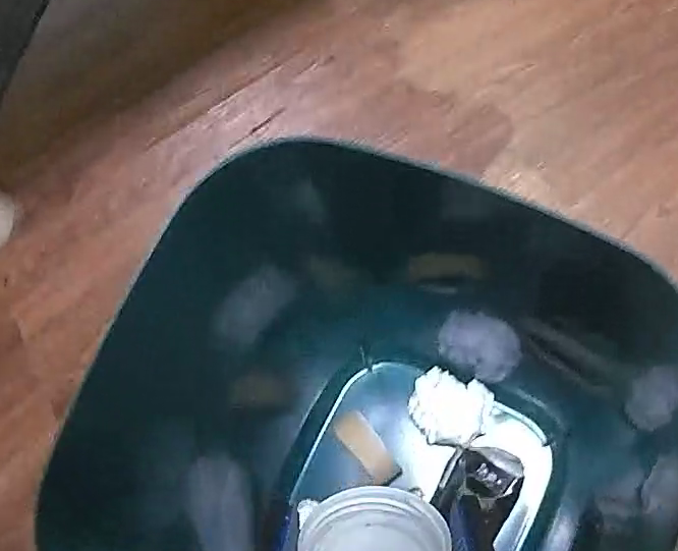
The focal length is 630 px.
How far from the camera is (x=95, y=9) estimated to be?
0.75 meters

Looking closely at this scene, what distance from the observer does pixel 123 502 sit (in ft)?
0.87

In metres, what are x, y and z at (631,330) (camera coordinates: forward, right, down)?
(0.245, 0.124, 0.021)

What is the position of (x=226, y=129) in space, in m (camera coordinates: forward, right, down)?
(0.621, -0.115, -0.150)

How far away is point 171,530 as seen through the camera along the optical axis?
0.30 metres

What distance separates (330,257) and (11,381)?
41.0 centimetres

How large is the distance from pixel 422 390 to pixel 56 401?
1.145 ft

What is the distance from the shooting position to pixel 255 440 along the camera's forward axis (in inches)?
17.16

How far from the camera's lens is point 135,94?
2.193 feet

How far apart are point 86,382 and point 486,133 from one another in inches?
17.49

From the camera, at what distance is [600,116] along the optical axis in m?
0.55

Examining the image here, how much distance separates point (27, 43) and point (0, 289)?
378 millimetres

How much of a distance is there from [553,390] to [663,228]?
20.6cm

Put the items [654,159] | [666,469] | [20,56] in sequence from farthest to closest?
[20,56], [654,159], [666,469]

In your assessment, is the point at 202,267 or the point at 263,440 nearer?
the point at 202,267

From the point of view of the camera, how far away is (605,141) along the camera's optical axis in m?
0.54

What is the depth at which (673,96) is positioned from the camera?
54.7 cm

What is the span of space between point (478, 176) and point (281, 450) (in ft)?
0.96

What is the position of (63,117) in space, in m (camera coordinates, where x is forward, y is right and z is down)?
(0.681, -0.328, -0.195)

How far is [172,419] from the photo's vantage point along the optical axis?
0.988ft

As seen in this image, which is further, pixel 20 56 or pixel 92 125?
pixel 20 56

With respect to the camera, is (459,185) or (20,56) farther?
(20,56)

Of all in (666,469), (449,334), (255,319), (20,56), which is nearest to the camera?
(666,469)
